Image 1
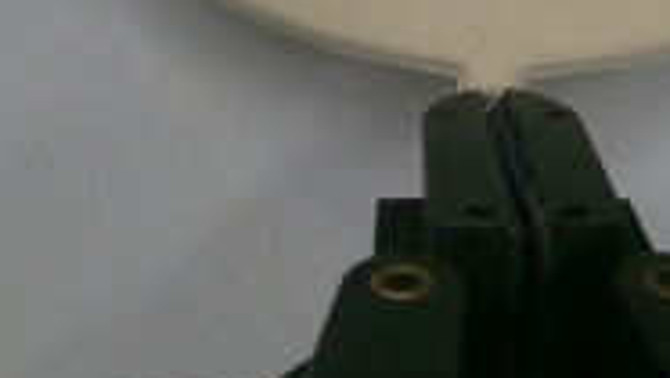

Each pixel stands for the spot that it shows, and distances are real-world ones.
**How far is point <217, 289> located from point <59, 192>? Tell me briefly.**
I get 0.031 metres.

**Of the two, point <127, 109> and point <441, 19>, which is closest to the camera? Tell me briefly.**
Point <441, 19>, it seems.

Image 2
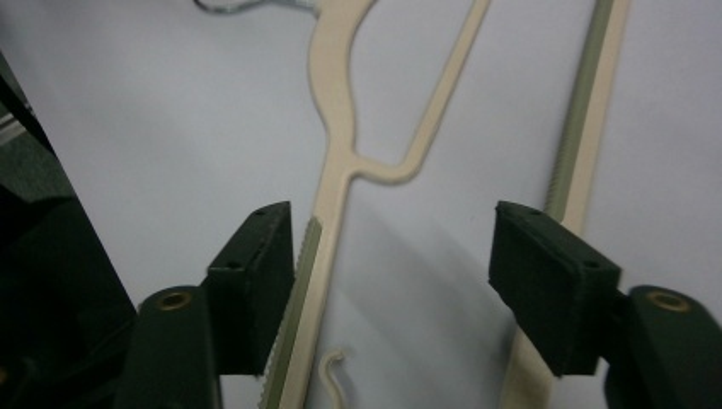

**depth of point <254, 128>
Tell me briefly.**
Approximately 0.159 metres.

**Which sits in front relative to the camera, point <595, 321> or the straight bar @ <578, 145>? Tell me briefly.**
Point <595, 321> is closest.

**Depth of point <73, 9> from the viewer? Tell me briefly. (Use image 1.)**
About 0.139 metres.

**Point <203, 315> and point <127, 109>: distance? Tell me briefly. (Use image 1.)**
~0.037 metres

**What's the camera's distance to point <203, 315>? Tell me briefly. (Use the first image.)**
0.121 metres or so.

